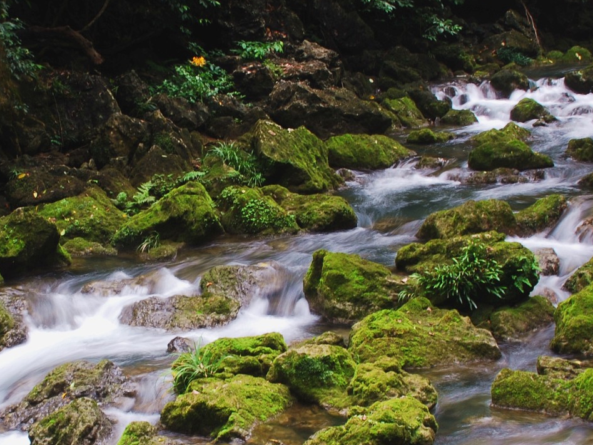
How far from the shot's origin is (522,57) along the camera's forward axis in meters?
22.5

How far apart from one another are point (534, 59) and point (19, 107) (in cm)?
1484

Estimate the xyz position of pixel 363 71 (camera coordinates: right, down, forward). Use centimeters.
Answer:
(152, -359, 2001)

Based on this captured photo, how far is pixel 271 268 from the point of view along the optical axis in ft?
30.0

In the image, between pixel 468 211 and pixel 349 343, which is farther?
pixel 468 211

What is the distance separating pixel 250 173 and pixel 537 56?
42.5 feet

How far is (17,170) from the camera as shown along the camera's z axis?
12.1 metres

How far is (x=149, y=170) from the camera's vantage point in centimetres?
1277

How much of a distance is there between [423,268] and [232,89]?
9.07 m

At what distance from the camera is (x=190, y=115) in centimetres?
1490

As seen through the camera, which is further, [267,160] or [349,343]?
[267,160]

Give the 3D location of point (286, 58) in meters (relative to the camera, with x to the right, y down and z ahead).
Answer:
(-0.26, -3.52, 17.87)

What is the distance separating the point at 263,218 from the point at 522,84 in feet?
34.3

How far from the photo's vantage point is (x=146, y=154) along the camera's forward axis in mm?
13004

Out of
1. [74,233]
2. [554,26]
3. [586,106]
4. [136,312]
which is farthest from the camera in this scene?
[554,26]

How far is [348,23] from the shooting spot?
20.4 metres

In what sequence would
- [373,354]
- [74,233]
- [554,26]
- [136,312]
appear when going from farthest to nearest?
[554,26] > [74,233] > [136,312] > [373,354]

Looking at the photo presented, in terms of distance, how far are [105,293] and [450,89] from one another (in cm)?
1265

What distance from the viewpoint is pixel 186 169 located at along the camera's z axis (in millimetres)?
12903

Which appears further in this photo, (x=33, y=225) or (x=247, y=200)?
(x=247, y=200)

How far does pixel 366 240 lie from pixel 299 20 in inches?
392

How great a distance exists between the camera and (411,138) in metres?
16.4

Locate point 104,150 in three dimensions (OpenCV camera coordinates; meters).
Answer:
(-3.15, -1.19, 13.21)
